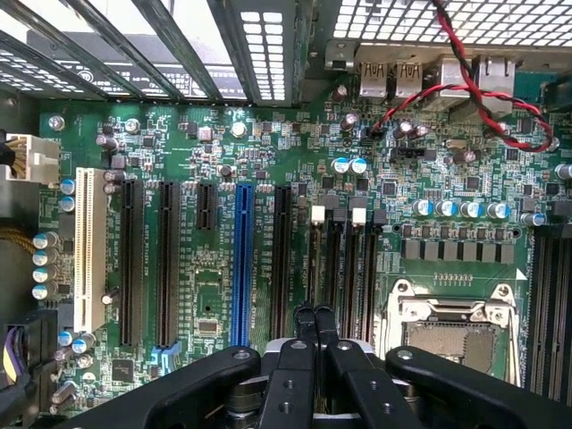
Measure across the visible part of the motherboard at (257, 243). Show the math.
Actual size ≈ 27.6 cm
Edge pixels: (34, 258), (550, 224)
Size in the image = sqrt((550 - 34)^2 + (258 - 224)^2) = 517 px
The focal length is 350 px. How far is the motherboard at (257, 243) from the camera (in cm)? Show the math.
Distance from the camera = focal length * actual size / size in the image = 350 * 27.6 / 517 = 18.7 cm
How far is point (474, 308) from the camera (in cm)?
18.9
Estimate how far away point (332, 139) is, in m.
0.19
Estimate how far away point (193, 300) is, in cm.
19.4
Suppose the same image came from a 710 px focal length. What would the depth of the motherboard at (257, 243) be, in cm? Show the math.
Distance from the camera = focal length * actual size / size in the image = 710 * 27.6 / 517 = 37.9 cm
